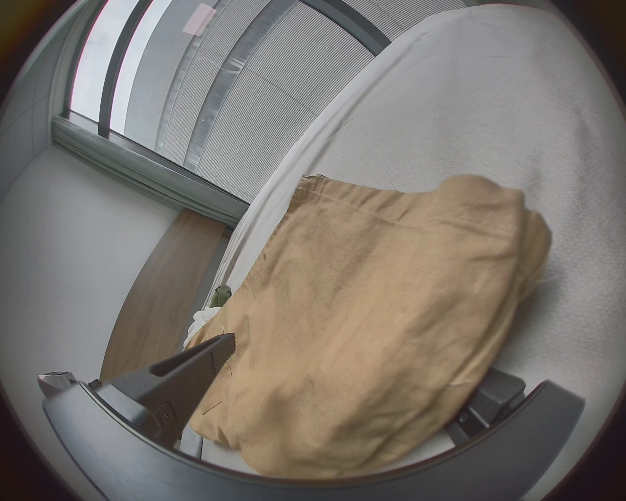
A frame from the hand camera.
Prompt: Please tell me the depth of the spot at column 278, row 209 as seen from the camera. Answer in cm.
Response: Its depth is about 34.6 centimeters.

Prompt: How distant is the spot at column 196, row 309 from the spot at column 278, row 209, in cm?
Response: They're about 91.4 centimeters apart.

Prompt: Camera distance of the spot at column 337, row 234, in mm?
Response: Roughly 130 millimeters.

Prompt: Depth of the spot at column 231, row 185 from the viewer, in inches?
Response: It's 45.7 inches away.

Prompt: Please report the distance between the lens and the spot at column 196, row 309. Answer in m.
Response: That's 0.859 meters.

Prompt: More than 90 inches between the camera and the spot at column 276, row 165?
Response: No

